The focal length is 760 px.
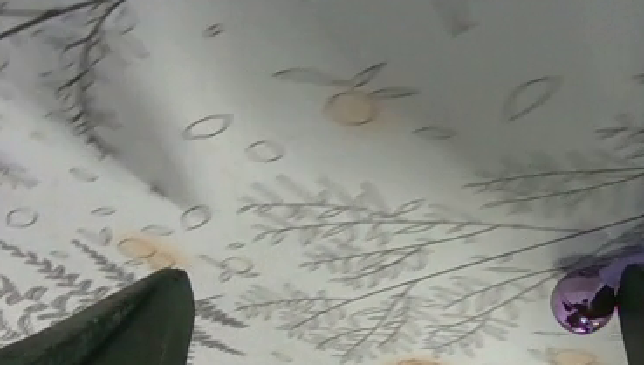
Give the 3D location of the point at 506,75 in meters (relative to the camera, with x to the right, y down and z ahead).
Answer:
(0.029, -0.016, 0.114)

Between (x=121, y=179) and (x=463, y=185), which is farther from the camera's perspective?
(x=121, y=179)

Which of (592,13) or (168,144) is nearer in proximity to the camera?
(592,13)

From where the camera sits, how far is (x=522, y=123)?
0.398 ft

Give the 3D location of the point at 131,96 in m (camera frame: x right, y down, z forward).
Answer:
(-0.033, -0.015, 0.138)

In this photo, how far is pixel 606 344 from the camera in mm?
173

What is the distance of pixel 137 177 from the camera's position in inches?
6.24

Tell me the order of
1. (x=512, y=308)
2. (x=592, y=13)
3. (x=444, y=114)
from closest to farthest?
(x=592, y=13), (x=444, y=114), (x=512, y=308)

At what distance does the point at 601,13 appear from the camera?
0.101 m

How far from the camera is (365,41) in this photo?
0.115 metres

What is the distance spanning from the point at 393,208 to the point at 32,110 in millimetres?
70

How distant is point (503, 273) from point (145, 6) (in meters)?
0.089

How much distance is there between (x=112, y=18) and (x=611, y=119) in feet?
0.265

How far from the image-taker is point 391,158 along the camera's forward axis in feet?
0.446

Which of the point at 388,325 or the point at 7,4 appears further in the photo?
the point at 388,325

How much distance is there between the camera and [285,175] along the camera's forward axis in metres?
0.147

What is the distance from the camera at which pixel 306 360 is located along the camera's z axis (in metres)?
0.215

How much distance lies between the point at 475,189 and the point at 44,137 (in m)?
0.084

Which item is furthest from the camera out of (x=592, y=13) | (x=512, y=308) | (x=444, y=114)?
(x=512, y=308)

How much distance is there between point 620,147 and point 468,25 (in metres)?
0.035

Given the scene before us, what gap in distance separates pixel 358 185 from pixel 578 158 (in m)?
0.042

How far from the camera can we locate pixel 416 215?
14.8cm

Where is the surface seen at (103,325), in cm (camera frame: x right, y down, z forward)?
(-3.1, 2.1, 11.4)
